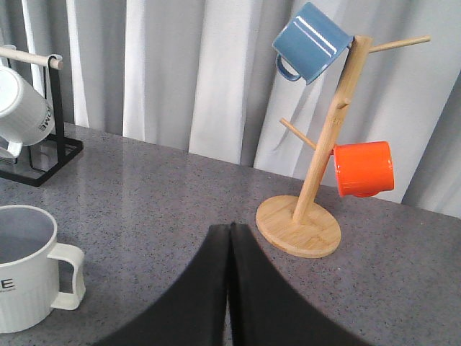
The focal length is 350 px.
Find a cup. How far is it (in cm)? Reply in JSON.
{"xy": [311, 41], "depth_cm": 39.8}
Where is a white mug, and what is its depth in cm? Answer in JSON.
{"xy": [18, 281], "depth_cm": 31.1}
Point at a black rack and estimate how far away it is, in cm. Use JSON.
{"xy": [21, 169], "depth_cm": 55.4}
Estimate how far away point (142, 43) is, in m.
0.597
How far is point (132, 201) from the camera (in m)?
0.545
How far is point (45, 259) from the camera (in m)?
0.325
